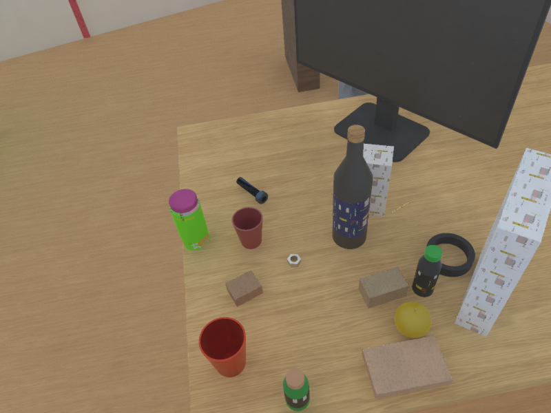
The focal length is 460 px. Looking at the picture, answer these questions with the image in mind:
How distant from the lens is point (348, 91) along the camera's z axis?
8.982 ft

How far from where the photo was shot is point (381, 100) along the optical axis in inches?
47.34

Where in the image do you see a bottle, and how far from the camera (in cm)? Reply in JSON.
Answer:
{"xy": [296, 389], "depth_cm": 73.3}

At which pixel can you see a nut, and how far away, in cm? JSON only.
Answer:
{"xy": [294, 257], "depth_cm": 99.7}

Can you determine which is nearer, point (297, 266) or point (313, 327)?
point (313, 327)

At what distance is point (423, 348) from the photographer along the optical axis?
2.703 ft

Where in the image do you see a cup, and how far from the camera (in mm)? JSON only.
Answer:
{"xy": [246, 222], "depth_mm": 1035}

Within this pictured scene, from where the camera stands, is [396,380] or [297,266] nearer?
[396,380]

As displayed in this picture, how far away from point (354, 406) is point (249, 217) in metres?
0.443

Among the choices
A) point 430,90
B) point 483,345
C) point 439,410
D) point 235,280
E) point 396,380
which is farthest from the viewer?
point 439,410

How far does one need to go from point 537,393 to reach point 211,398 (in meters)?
1.247

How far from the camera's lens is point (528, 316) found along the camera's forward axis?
0.871m

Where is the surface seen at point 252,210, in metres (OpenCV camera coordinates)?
(-0.051, 0.008, 1.010)

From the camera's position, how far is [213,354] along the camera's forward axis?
84.2cm

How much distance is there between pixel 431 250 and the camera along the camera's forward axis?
839mm

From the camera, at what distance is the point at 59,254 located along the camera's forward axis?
6.837 ft

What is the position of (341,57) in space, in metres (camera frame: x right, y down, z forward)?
(0.172, -0.390, 1.200)

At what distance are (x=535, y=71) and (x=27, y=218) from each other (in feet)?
7.327

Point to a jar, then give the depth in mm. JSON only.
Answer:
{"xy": [189, 219], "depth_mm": 955}

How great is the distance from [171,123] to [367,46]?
176.5cm

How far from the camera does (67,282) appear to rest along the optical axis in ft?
6.482
